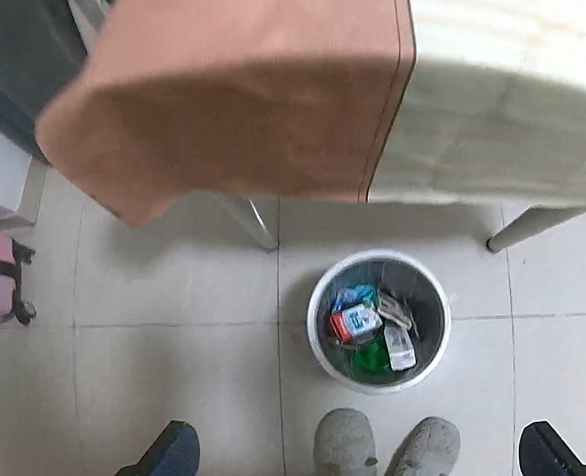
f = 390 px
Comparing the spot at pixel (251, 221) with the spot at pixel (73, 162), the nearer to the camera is the spot at pixel (73, 162).
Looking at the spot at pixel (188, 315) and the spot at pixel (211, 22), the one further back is the spot at pixel (188, 315).
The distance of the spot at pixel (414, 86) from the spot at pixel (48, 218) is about 113.4 cm.
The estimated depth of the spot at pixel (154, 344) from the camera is 89.2 cm.
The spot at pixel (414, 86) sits 27.4 cm from the camera.
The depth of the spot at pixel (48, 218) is 103.6 cm.
